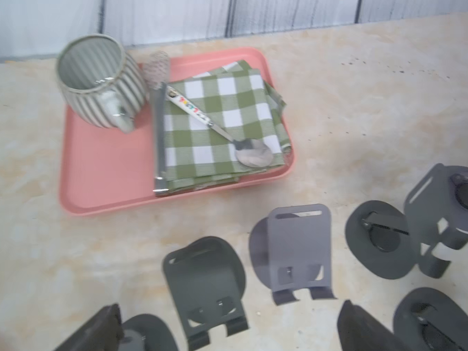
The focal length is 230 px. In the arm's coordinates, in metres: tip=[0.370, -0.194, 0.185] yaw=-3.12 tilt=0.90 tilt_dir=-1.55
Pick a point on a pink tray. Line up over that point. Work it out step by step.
Pink tray: pixel (98, 176)
Spot straight below the gripper: (223, 301)
Offset right in the picture ≈ -0.162 m
Offset up in the picture ≈ 0.137 m
Picture right, in the arm's axes = (cos(yaw), sin(yaw)) = (cos(-3.12), sin(-3.12)) = (-1.000, -0.022)
Picture up, in the arm's axes = (-sin(yaw), cos(yaw)) = (0.022, -1.000)
Move = offset right * picture right + offset up * picture up = -0.162 * (-1.000, -0.022) + 0.137 * (0.022, -1.000) = (0.165, -0.133) m
Goal = tip + move = (0.370, -0.194) + (0.165, -0.133) = (0.535, -0.327) m
Distance to move = sqrt(0.165^2 + (-0.133)^2) = 0.212 m
Already lined up (within 0.02 m)? 0.212 >= 0.02, so no
